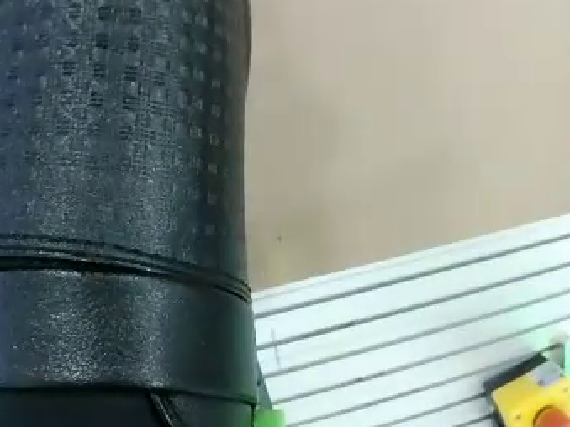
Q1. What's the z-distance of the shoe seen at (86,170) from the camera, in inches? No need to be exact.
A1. Looks like 4 inches.

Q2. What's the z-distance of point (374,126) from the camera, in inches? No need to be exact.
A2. Looks like 14 inches.

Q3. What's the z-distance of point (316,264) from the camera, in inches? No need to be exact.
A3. Looks like 14 inches.

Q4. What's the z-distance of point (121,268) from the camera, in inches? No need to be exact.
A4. Looks like 4 inches.

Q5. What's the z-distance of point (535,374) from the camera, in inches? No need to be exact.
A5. Looks like 22 inches.

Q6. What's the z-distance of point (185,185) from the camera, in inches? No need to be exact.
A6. Looks like 4 inches.

